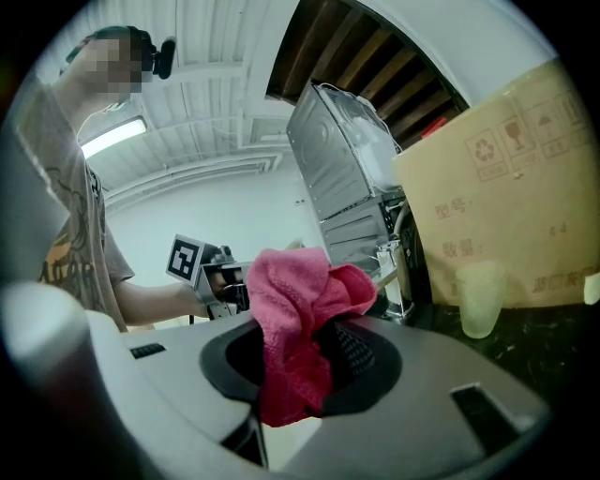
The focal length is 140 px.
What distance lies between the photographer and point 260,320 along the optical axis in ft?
0.25

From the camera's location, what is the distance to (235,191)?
2.22 m

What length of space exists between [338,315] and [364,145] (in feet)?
2.54

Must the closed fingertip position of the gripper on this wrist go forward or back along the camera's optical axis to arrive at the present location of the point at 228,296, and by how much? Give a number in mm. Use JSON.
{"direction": "forward", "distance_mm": 83}

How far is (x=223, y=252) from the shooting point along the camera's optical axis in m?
0.23

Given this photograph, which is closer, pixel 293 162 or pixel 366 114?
pixel 366 114

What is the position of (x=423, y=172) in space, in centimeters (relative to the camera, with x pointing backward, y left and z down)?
(-19.2, -21.8, -11.7)

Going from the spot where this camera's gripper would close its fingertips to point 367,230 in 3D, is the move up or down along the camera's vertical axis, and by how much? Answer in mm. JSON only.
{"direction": "up", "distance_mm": 89}

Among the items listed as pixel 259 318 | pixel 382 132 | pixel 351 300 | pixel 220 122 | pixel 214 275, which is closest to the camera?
pixel 259 318

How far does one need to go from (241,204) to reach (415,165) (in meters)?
2.38

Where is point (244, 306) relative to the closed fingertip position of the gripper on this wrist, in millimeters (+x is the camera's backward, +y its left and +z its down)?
(-88, 79, 51)

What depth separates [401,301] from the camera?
0.24m

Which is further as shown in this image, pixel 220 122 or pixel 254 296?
pixel 220 122

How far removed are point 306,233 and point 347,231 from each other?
5.750 ft

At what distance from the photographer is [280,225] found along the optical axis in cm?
238.6

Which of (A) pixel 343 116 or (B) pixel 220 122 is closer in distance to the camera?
(A) pixel 343 116

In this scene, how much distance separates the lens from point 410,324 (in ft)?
0.67

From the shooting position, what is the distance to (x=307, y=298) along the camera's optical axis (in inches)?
3.52

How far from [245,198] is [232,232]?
62.3cm

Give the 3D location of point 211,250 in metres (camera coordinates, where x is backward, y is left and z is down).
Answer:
(-0.205, 0.143, 0.021)

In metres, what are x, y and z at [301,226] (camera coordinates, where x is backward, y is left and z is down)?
(-2.505, -0.008, -0.200)

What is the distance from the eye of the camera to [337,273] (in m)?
0.10

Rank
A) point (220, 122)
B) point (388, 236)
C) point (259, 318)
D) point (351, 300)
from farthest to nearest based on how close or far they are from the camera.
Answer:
point (220, 122)
point (388, 236)
point (351, 300)
point (259, 318)

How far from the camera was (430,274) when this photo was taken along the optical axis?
235 mm

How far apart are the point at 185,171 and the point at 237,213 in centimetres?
107.3

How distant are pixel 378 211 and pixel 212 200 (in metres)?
2.39

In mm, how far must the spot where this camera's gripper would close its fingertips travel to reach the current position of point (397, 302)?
261
